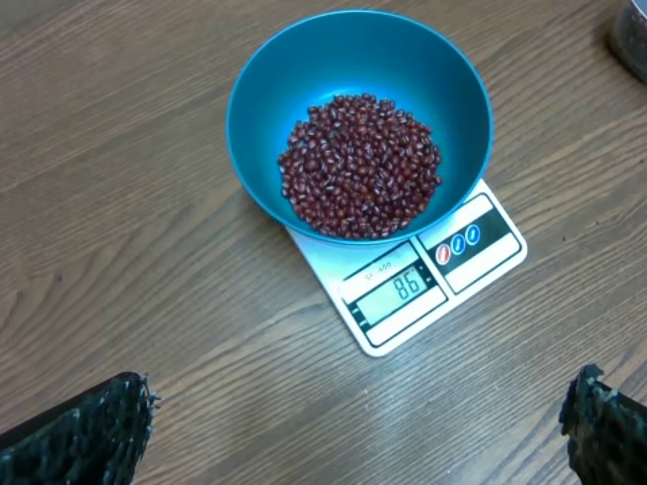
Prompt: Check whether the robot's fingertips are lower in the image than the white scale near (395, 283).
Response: Yes.

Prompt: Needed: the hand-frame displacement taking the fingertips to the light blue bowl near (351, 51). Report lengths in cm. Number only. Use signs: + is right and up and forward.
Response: (-0.9, +5.8, +28.3)

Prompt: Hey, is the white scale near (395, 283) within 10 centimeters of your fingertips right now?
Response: No.

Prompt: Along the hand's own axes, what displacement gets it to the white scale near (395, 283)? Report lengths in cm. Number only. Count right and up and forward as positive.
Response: (+2.5, -10.0, +21.3)

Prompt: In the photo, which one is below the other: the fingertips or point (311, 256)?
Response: The fingertips.

